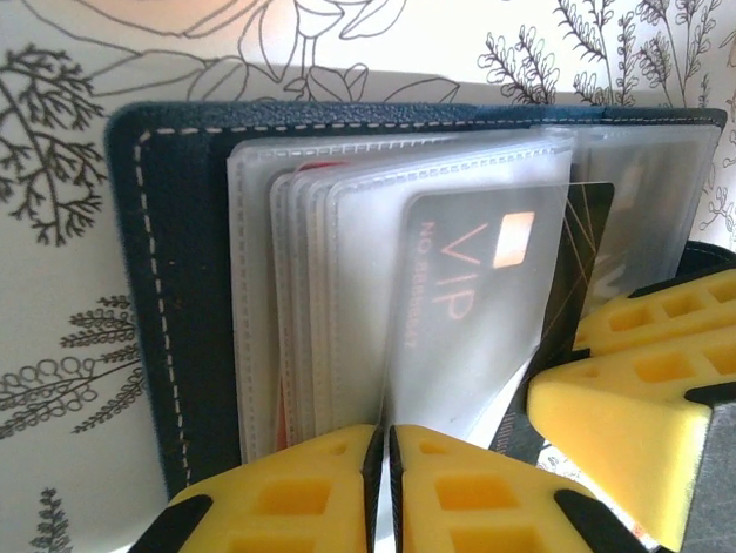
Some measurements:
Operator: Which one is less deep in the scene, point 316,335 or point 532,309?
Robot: point 316,335
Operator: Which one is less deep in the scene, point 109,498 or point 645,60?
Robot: point 109,498
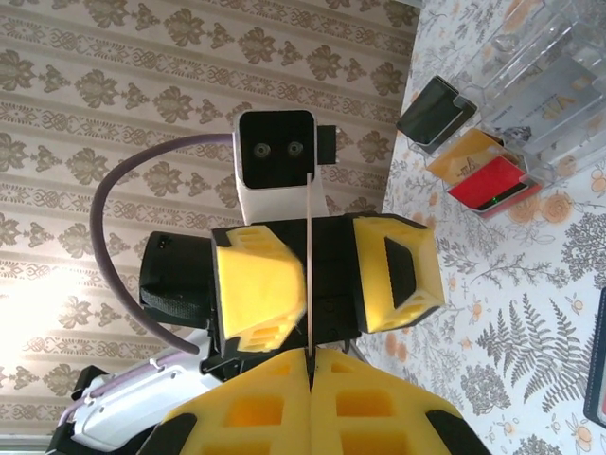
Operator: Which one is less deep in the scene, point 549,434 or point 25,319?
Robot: point 549,434
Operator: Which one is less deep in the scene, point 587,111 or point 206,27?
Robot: point 587,111
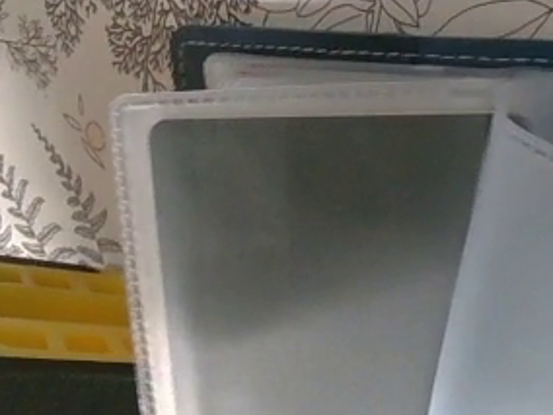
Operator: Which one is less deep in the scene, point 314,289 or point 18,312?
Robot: point 314,289
